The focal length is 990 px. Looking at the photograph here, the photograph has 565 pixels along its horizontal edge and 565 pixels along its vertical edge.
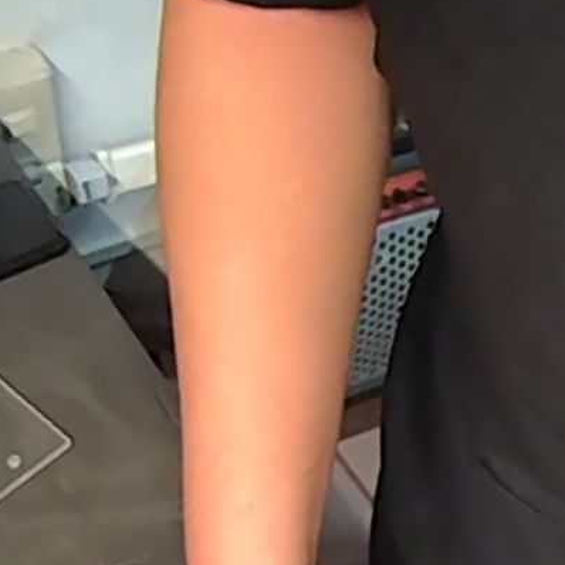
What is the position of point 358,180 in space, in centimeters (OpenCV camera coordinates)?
(2.9, -3.9, 39.4)

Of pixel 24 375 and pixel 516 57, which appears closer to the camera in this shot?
pixel 516 57

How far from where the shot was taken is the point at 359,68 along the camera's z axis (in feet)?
1.250

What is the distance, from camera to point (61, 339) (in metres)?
0.605

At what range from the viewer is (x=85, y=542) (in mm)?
503

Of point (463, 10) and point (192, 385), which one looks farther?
point (192, 385)

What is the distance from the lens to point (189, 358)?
0.389 metres

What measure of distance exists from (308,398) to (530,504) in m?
0.138

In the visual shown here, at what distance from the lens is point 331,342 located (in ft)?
1.309

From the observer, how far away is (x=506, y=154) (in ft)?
0.918

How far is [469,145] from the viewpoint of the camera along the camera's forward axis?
0.290 metres

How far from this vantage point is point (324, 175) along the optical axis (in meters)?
0.386

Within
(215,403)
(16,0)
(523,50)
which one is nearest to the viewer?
(523,50)

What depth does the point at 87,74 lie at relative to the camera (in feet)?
2.747

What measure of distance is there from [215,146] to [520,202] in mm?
132

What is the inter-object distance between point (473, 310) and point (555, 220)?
0.263 feet

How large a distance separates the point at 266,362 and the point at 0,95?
19.58 inches

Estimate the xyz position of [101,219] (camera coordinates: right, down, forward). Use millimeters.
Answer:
(-179, -62, 982)

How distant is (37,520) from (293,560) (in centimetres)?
19.2

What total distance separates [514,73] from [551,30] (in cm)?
1.7

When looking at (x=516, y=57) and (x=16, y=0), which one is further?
(x=16, y=0)

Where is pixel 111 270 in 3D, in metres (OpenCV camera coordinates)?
(-0.180, -0.013, 1.039)

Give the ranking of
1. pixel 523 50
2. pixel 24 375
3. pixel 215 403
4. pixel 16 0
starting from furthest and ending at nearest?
pixel 16 0 → pixel 24 375 → pixel 215 403 → pixel 523 50
